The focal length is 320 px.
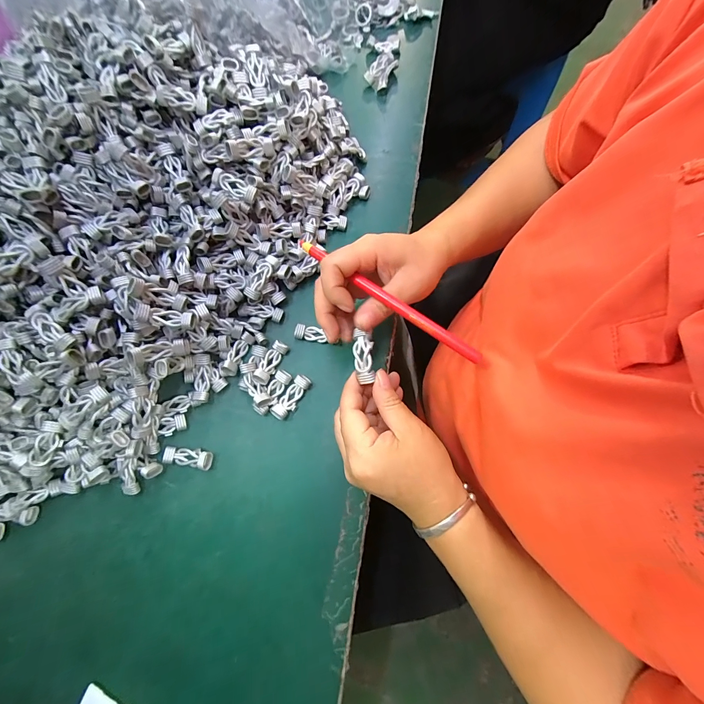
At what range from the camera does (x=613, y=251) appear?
16.8 cm

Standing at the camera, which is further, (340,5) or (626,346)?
(340,5)

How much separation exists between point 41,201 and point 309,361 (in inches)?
9.81

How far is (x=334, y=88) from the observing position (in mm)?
411

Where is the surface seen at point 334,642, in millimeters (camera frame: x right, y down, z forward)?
(-14, 229, 255)

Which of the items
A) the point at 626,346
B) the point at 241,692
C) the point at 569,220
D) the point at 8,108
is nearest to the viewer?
the point at 626,346

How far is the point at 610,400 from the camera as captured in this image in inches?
5.99

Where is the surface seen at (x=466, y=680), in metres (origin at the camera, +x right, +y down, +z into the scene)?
(0.300, 0.861, 0.848)

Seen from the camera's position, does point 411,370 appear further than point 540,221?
Yes

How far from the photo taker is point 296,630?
26.0cm

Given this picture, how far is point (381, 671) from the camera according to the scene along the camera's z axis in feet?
2.782

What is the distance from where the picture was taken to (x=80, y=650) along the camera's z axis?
25.8cm

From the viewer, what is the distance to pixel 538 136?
291 millimetres

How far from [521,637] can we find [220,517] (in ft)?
0.782

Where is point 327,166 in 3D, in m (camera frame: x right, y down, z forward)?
(-0.027, -0.201, 0.349)

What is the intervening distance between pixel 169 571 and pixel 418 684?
3.091ft

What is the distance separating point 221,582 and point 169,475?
0.101 m

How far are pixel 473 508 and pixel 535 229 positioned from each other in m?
0.199

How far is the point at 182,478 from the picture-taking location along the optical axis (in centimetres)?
29.2

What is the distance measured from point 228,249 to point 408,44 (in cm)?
37.3

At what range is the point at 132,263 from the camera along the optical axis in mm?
285

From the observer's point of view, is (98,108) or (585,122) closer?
(585,122)

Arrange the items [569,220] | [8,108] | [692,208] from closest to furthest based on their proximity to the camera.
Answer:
[692,208] → [569,220] → [8,108]
